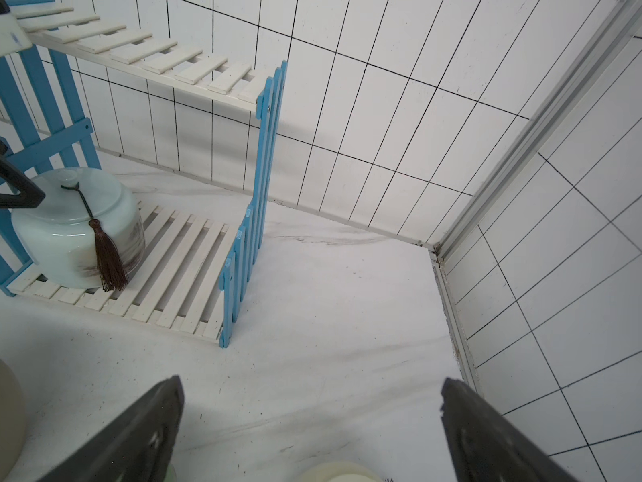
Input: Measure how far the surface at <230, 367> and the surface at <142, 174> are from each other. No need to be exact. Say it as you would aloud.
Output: four hundred forty-one millimetres
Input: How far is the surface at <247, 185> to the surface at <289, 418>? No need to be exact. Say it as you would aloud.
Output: four hundred seventy-four millimetres
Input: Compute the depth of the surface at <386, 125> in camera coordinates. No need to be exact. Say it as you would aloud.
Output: five hundred twenty-eight millimetres
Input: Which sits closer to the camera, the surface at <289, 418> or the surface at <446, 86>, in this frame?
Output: the surface at <289, 418>
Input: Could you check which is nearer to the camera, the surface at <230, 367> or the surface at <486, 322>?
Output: the surface at <230, 367>
